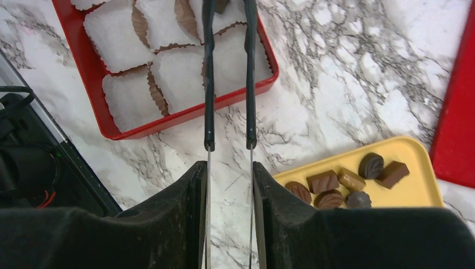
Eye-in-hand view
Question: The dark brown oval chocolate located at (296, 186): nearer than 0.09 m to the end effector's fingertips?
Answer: no

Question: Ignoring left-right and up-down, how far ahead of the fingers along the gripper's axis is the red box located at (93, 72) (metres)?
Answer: Around 0.153 m forward.

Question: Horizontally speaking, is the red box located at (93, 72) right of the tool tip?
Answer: no

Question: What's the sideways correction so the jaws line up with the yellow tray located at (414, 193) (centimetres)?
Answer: 22.9 cm right to line up with the yellow tray located at (414, 193).

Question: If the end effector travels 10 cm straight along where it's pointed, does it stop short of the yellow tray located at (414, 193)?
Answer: no

